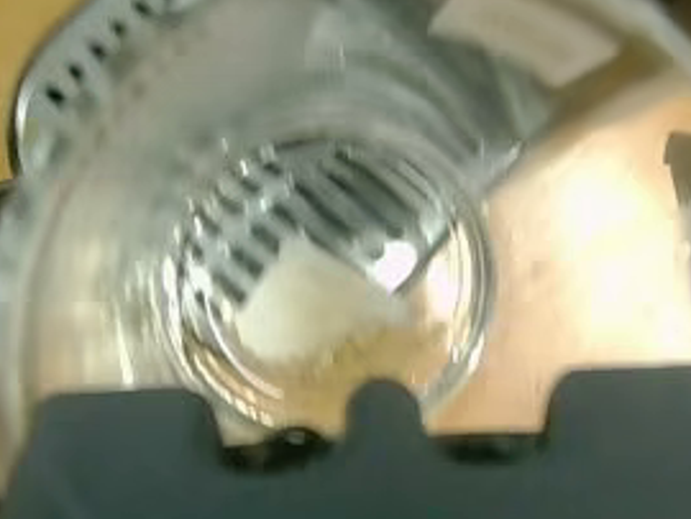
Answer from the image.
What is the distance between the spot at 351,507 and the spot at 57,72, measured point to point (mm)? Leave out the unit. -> 121
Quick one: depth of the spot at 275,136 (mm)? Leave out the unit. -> 136
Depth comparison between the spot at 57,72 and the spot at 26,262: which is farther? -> spot at 57,72
